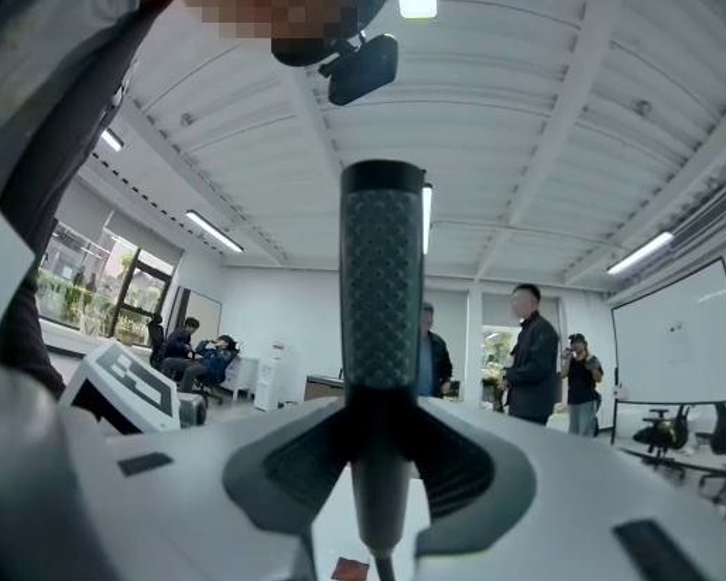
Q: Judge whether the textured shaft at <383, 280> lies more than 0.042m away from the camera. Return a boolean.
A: True
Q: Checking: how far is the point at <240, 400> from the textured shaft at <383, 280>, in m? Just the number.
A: 4.14
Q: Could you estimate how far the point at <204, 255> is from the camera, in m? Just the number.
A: 4.04
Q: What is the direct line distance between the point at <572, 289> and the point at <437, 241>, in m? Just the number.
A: 2.98
